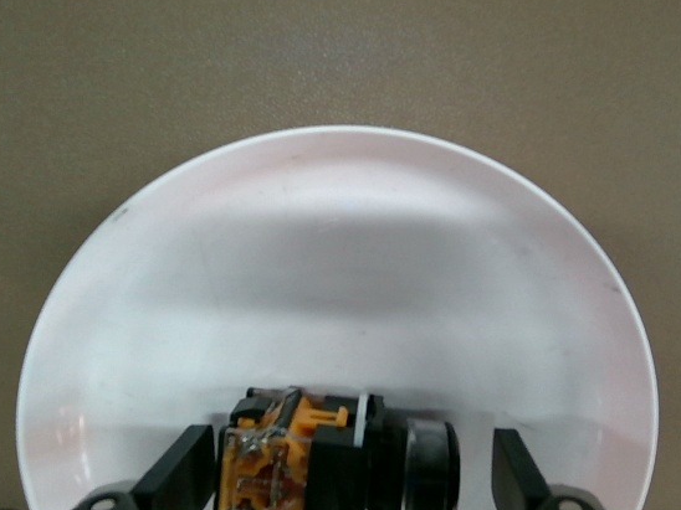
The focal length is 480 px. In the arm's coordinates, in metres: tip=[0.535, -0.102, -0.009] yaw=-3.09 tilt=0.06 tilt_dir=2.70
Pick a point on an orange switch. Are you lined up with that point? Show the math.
Orange switch: pixel (300, 475)
Spot straight below the gripper: (357, 441)
Offset right in the picture ≈ -0.016 m
Offset up in the picture ≈ 0.006 m (as if seen from straight overhead; perspective puts the point's pixel below the landing spot)
Picture right, in the arm's axes = (cos(yaw), sin(yaw)) = (cos(-3.09), sin(-3.09)) = (-0.999, -0.052)
Picture up, in the arm's axes = (-sin(yaw), cos(yaw)) = (0.052, -0.999)
Move = offset right × picture right + offset up × picture up = -0.016 × (-0.999, -0.052) + 0.006 × (0.052, -0.999) = (0.016, -0.005) m
Goal = tip + move = (0.535, -0.102) + (0.016, -0.005) = (0.551, -0.107) m
Distance to move = √(0.016² + (-0.005)²) = 0.017 m
Lined up (within 0.02 m)? 0.017 < 0.02, so yes
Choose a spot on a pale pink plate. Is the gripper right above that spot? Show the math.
Pale pink plate: pixel (337, 253)
Spot straight below the gripper: (357, 441)
Offset right in the picture ≈ -0.006 m
Offset up in the picture ≈ 0.065 m
Picture right, in the arm's axes = (cos(yaw), sin(yaw)) = (cos(-3.09), sin(-3.09)) = (-0.999, -0.052)
Picture up, in the arm's axes = (-sin(yaw), cos(yaw)) = (0.052, -0.999)
Move = offset right × picture right + offset up × picture up = -0.006 × (-0.999, -0.052) + 0.065 × (0.052, -0.999) = (0.009, -0.065) m
Goal = tip + move = (0.535, -0.102) + (0.009, -0.065) = (0.544, -0.167) m
Distance to move = √(0.009² + (-0.065)²) = 0.066 m
Lined up (within 0.02 m)? 0.066 ≥ 0.02, so no
